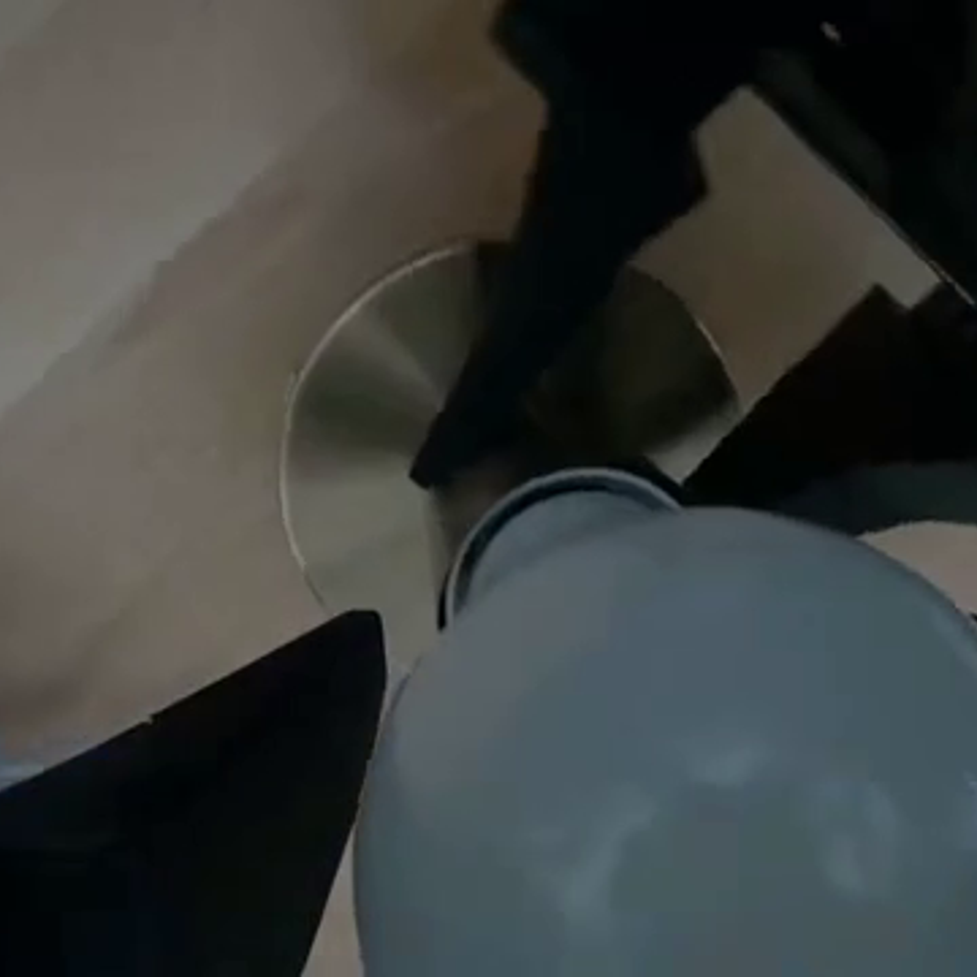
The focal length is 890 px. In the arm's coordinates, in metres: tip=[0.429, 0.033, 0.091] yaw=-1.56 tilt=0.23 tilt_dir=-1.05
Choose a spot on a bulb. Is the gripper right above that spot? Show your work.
Bulb: at (728, 747)
Spot straight below the gripper: (657, 643)
Offset right in the picture ≈ -0.009 m, after correcting for the viewing angle (in raw pixels, the point is right of the landing spot)
Offset up in the picture ≈ 0.013 m, after correcting for the viewing angle (in raw pixels, the point is below the landing spot)
Picture right, in the arm's axes = (cos(yaw), sin(yaw)) = (cos(-1.56), sin(-1.56)) = (0.011, -1.000)
Picture up, in the arm's axes = (-sin(yaw), cos(yaw)) = (1.000, 0.011)
Move = offset right * picture right + offset up * picture up = -0.009 * (0.011, -1.000) + 0.013 * (1.000, 0.011) = (0.013, 0.009) m
New position = tip + move = (0.429, 0.033) + (0.013, 0.009) = (0.442, 0.042) m
Length of the move = sqrt(0.013^2 + 0.009^2) = 0.016 m
Lined up (within 0.02 m)? 0.016 < 0.02, so yes
